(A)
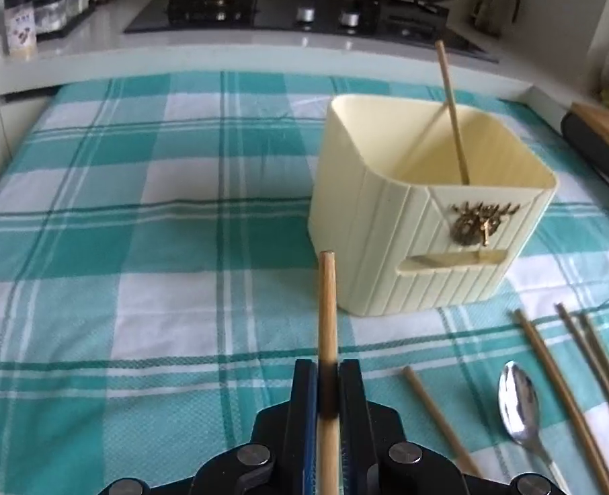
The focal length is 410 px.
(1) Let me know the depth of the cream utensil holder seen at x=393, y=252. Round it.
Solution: 27 centimetres.
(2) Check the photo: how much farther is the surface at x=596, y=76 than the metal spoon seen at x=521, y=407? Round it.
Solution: 54 centimetres.
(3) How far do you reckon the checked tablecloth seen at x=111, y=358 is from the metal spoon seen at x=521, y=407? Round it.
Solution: 29 centimetres.
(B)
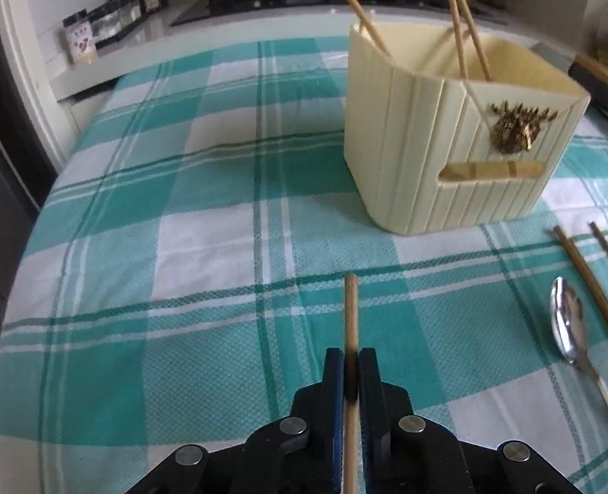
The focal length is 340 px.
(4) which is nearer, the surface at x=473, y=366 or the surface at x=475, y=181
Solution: The surface at x=473, y=366.
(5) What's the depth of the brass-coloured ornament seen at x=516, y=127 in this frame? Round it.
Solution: 17 centimetres.
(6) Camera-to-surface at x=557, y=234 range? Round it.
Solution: 24 centimetres.
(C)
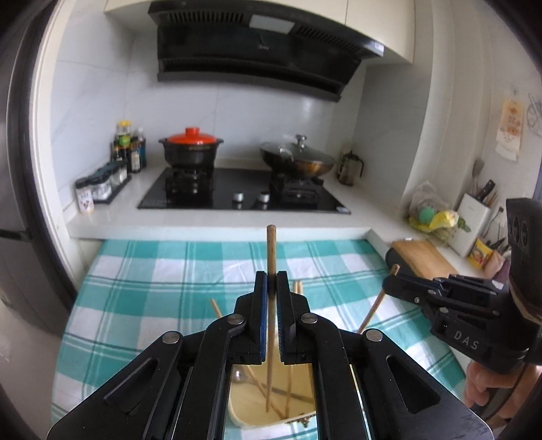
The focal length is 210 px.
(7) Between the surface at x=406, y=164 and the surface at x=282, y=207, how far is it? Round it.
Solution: 59 centimetres.
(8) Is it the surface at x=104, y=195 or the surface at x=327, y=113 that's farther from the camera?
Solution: The surface at x=327, y=113.
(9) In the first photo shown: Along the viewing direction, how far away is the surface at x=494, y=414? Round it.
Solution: 26 centimetres.
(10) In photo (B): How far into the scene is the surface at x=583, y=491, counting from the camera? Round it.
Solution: 11 centimetres.
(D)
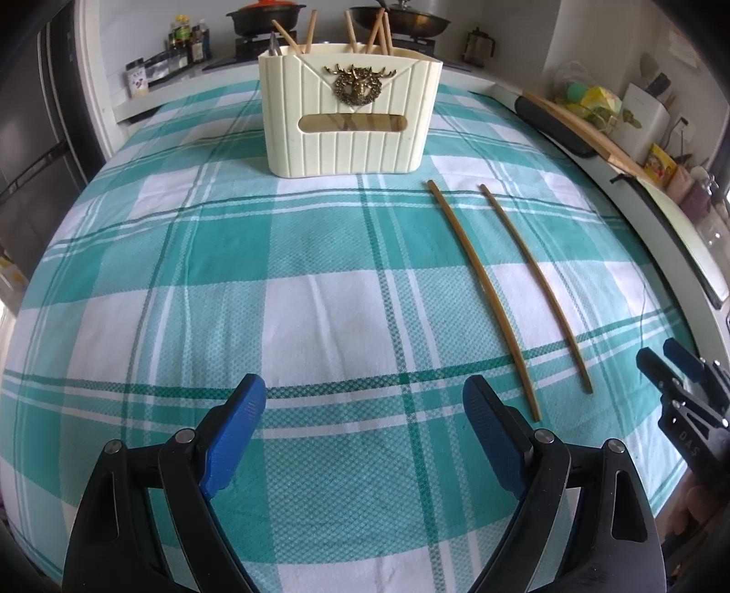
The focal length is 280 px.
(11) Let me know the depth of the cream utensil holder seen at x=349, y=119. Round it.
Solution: 21 centimetres.
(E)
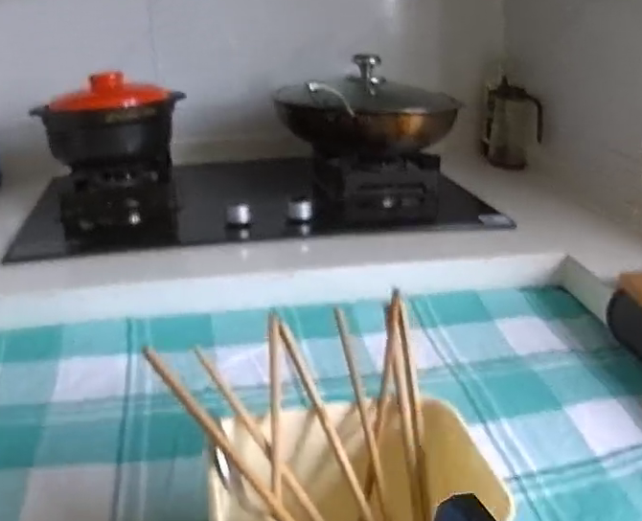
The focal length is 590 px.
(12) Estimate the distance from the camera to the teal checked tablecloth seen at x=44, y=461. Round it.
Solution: 46 centimetres.
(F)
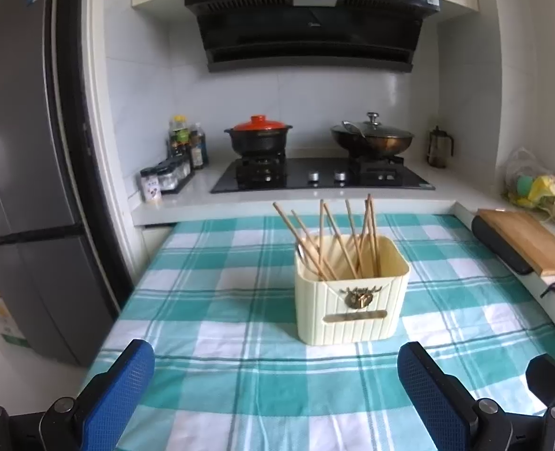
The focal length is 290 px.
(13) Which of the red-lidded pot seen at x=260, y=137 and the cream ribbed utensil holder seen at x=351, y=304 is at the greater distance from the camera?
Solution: The red-lidded pot.
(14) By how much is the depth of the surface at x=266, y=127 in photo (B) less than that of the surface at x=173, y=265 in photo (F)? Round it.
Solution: 31 centimetres.
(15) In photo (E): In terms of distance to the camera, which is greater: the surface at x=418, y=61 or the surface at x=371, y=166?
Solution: The surface at x=418, y=61.
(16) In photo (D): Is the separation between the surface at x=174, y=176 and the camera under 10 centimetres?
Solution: No.
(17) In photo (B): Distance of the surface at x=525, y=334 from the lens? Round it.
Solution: 18 centimetres.
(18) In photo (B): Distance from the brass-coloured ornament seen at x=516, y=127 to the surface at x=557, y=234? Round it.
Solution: 13 centimetres.
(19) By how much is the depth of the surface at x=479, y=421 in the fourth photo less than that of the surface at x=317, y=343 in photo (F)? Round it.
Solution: 32 centimetres.
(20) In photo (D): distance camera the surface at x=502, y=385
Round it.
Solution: 15 centimetres.
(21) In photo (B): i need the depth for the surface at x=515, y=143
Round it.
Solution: 18 centimetres.
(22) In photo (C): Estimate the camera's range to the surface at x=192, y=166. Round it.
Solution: 70 centimetres.
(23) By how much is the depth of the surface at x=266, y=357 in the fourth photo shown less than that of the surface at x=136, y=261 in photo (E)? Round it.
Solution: 58 centimetres.
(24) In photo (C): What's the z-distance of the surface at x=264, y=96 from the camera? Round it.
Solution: 90 centimetres.
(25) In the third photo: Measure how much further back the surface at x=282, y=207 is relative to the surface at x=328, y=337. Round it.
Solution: 64 centimetres.
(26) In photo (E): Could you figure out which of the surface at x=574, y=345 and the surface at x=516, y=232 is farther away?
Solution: The surface at x=516, y=232.
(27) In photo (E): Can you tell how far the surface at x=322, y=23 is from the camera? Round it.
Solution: 118 centimetres.
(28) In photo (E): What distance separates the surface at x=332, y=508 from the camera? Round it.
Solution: 38 centimetres.
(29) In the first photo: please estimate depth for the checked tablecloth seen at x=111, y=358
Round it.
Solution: 26 centimetres.
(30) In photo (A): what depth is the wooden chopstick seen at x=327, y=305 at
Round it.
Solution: 14 centimetres.
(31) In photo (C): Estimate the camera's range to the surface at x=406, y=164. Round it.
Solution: 74 centimetres.
